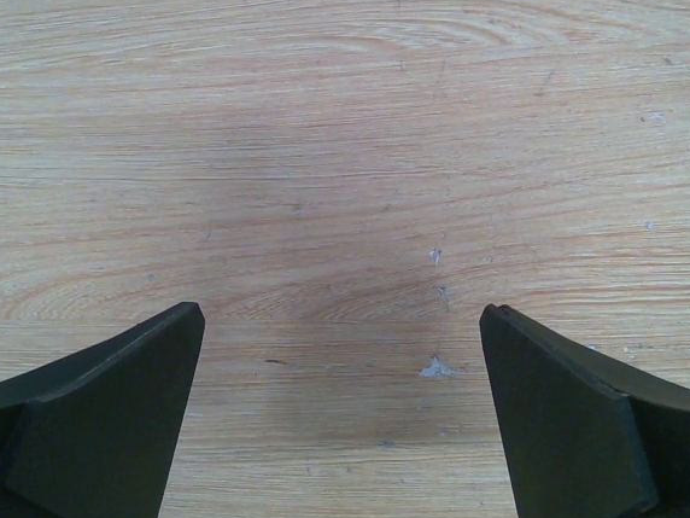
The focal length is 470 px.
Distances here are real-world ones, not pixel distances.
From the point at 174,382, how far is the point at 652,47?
0.23 m

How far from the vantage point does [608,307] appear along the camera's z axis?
0.574ft

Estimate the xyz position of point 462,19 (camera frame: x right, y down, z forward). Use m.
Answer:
(0.053, -0.108, 0.214)

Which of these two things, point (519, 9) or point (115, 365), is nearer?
point (115, 365)

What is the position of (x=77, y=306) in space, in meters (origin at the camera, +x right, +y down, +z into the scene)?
(-0.110, 0.019, 0.191)

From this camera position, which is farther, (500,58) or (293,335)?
(500,58)

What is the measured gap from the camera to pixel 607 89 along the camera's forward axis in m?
0.20

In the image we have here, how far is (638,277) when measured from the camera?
177mm

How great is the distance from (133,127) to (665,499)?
0.733 ft

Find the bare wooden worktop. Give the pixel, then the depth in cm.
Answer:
(338, 117), 20.5 cm

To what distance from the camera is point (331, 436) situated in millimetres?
170

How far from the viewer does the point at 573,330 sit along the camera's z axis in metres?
0.17

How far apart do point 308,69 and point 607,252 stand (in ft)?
0.48

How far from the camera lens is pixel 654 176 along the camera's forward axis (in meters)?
0.19

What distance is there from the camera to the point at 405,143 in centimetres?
20.0

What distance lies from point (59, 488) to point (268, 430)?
0.10 meters

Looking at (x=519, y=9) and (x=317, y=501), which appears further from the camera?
(x=519, y=9)

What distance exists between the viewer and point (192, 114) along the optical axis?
21.2 centimetres
